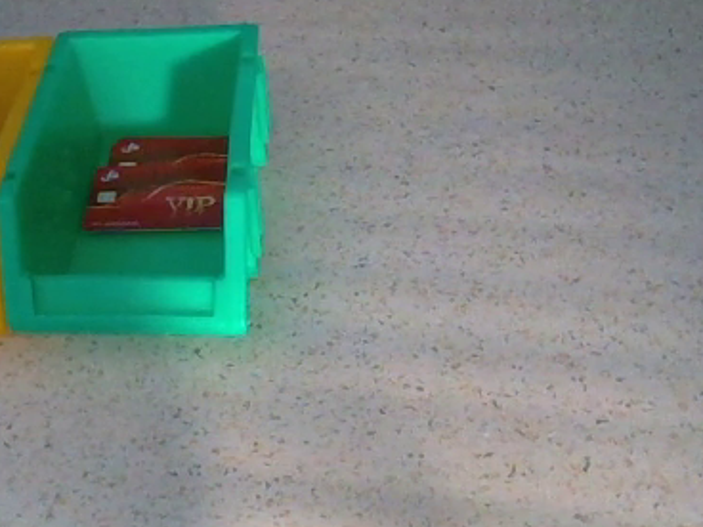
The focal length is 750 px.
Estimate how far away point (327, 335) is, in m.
0.39
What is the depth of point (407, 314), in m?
0.39
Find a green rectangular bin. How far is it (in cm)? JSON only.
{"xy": [193, 81], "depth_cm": 44.2}
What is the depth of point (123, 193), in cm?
44.7
